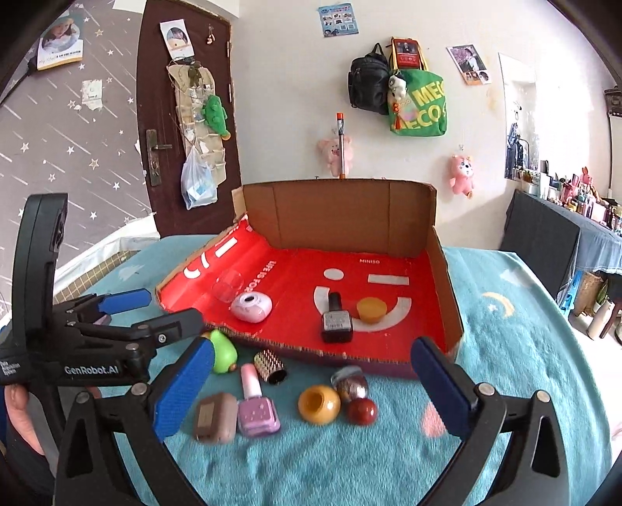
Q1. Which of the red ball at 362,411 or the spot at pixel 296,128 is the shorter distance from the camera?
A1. red ball at 362,411

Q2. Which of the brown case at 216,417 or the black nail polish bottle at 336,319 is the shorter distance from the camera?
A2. brown case

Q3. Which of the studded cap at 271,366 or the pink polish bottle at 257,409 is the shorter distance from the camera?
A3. pink polish bottle

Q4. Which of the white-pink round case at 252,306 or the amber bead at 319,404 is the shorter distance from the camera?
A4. amber bead

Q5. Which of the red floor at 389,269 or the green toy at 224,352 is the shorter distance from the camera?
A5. green toy

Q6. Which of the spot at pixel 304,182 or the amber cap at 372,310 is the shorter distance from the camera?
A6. amber cap at 372,310

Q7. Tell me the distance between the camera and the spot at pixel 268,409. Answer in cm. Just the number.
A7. 17.8

